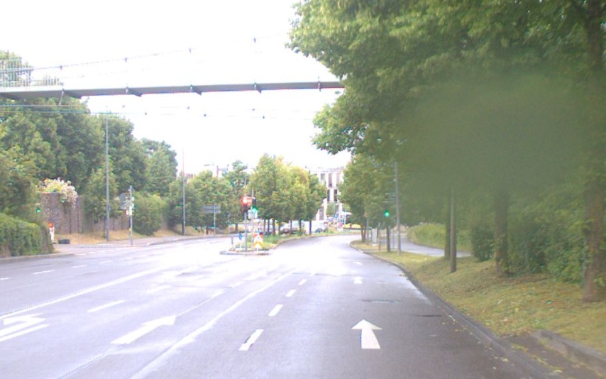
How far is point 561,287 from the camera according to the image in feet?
67.1

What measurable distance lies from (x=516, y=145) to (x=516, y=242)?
16.3 feet

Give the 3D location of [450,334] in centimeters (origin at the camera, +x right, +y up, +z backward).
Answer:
(228, -213, -1753)

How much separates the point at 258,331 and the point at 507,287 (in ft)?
23.9

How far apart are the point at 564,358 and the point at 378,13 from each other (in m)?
6.96

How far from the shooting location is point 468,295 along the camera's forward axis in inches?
968

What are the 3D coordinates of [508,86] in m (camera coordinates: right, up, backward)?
(4.10, 1.95, -22.73)

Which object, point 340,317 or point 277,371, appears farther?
point 340,317

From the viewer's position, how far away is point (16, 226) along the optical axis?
5048 centimetres

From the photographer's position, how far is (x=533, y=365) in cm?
1237

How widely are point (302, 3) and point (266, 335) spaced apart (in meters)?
9.91

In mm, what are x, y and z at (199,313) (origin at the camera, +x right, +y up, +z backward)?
(-1941, -2218, -21658)

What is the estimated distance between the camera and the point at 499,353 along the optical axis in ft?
48.3

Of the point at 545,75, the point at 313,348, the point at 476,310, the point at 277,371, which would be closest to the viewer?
the point at 277,371

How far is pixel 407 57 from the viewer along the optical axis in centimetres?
2467

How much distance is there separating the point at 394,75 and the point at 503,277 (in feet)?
17.7

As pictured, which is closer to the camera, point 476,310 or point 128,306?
point 476,310

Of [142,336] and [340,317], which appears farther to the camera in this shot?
[340,317]

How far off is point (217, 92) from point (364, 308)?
25087 millimetres

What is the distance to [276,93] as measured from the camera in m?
48.5

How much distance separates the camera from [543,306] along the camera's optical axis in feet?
57.5

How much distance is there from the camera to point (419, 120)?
87.3 ft

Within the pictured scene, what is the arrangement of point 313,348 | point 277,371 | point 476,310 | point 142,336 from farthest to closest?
point 476,310
point 142,336
point 313,348
point 277,371
